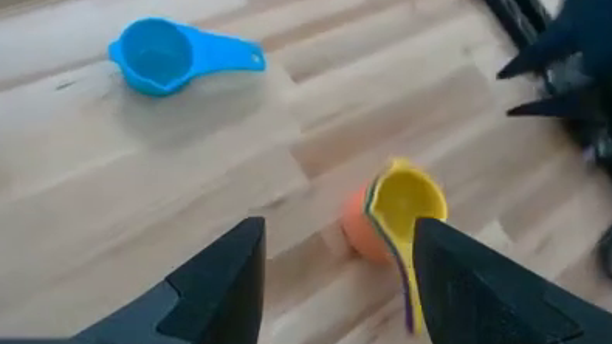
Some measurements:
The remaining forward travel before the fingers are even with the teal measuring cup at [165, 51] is 14.0 inches.
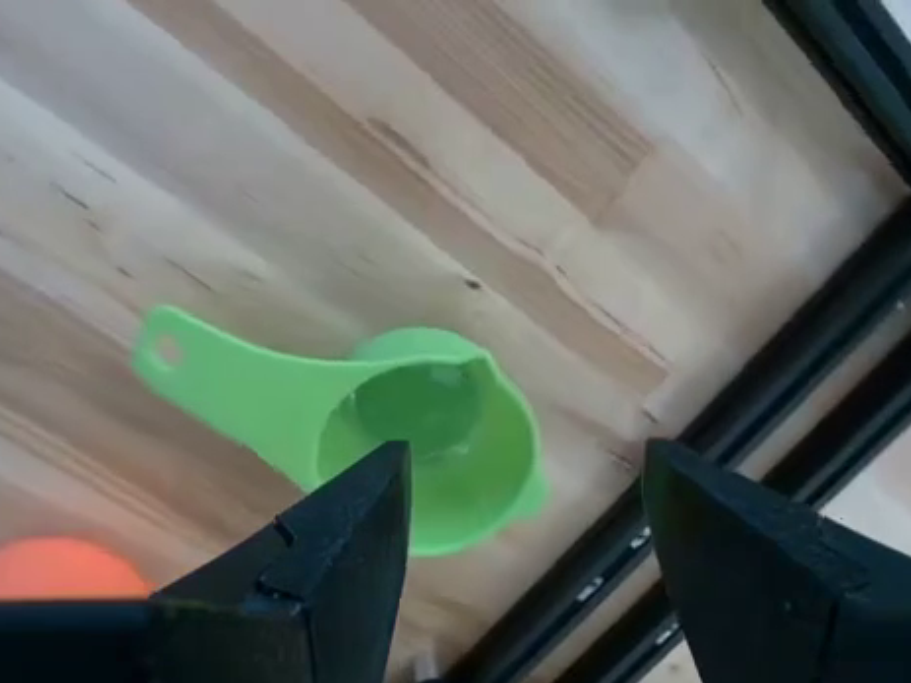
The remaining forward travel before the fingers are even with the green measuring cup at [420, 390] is 5.7 inches.
